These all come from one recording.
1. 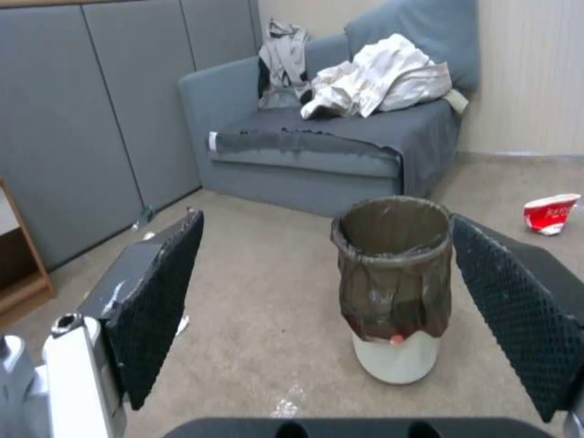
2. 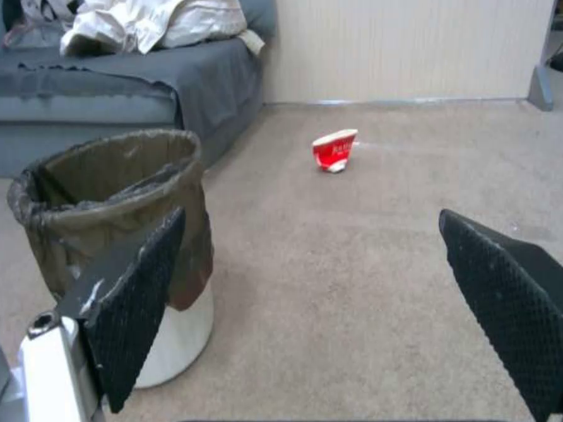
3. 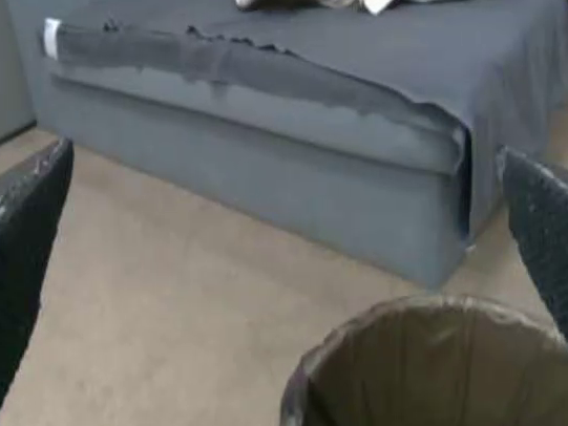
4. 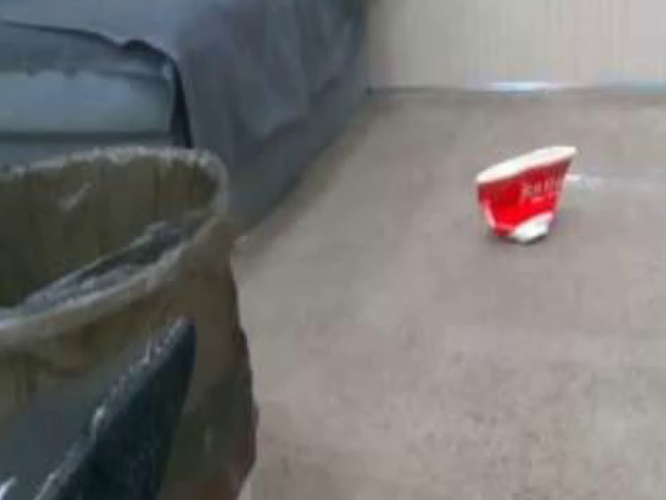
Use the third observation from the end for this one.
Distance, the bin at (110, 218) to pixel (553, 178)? Straight line: 1.03 m.
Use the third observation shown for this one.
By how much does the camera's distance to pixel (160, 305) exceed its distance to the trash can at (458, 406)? Around 0.44 m deeper.
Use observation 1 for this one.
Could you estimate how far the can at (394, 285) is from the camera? Close to 0.55 m.
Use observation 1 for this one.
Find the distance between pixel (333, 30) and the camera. Depth: 1.79 m.
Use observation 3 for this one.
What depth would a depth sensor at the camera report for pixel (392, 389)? 0.48 m.
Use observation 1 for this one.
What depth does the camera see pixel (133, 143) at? It's 1.75 m away.
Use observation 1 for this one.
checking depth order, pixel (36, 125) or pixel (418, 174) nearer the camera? Pixel (418, 174) is in front.
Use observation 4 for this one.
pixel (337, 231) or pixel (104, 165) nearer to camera That's pixel (104, 165).
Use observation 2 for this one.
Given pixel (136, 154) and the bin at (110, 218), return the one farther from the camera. That's pixel (136, 154).
